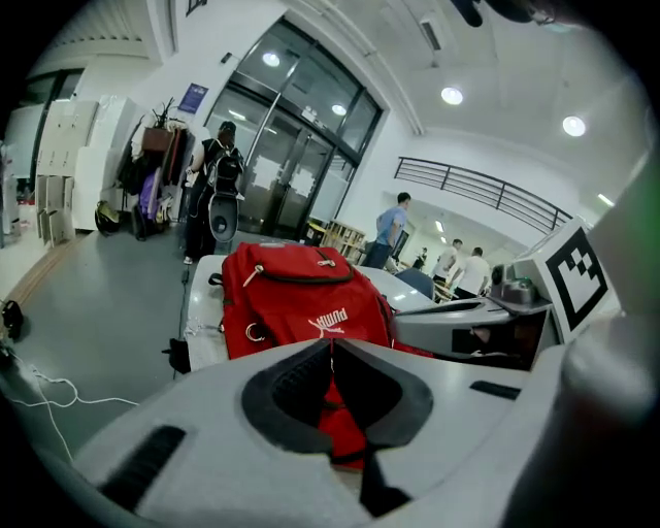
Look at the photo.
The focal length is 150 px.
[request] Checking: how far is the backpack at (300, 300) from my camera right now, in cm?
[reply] 26.4cm.
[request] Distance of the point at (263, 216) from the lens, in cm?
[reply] 298.9cm.
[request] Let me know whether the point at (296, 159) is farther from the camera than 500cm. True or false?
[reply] False.
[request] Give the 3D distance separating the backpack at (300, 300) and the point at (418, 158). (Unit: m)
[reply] 5.556m.
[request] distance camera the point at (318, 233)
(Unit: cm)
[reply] 366.1cm.
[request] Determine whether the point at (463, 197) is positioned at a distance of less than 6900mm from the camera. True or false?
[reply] True.
